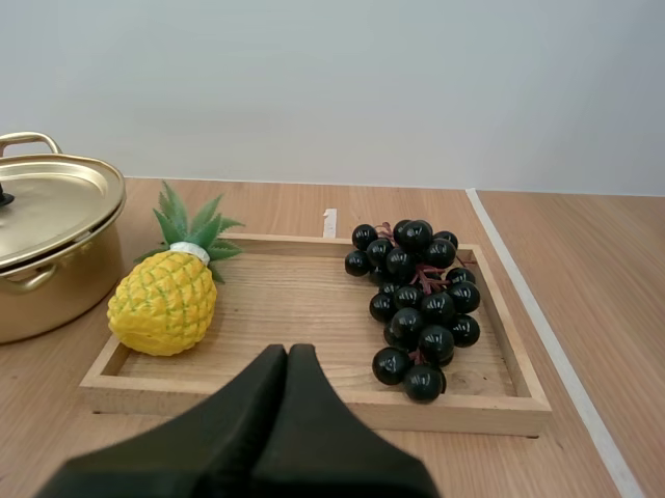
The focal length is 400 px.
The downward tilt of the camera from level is 36 degrees.
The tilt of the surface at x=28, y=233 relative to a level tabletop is 11 degrees.
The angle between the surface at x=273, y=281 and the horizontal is 0 degrees.
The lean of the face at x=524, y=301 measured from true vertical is 90 degrees.
